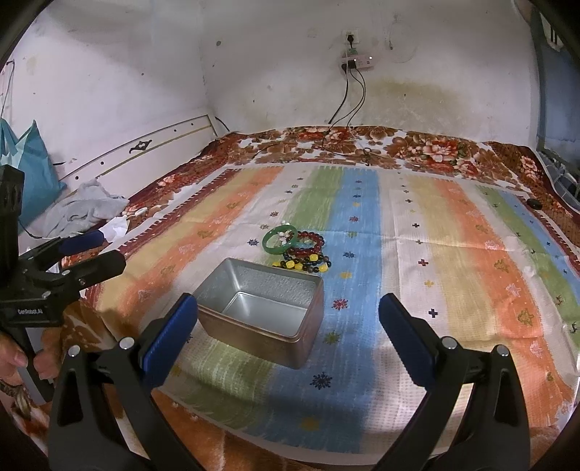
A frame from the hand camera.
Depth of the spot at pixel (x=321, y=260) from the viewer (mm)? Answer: approximately 379 mm
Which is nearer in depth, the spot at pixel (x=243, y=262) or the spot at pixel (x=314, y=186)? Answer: the spot at pixel (x=243, y=262)
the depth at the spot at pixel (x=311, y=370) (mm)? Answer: approximately 218 mm
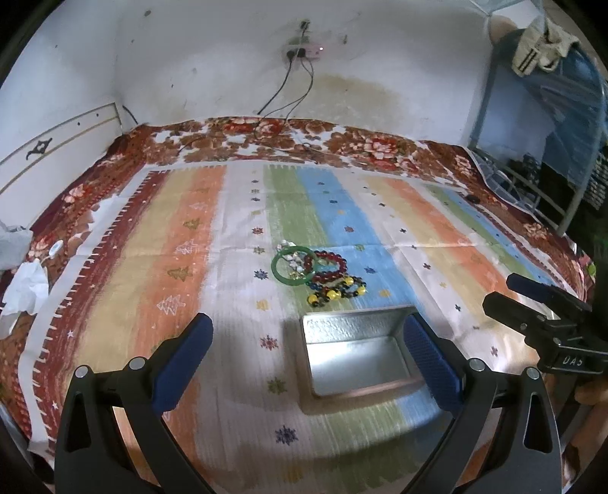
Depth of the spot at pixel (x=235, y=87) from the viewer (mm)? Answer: approximately 883 mm
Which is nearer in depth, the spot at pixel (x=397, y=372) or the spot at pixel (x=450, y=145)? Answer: the spot at pixel (x=397, y=372)
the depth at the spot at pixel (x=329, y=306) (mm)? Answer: approximately 332 mm
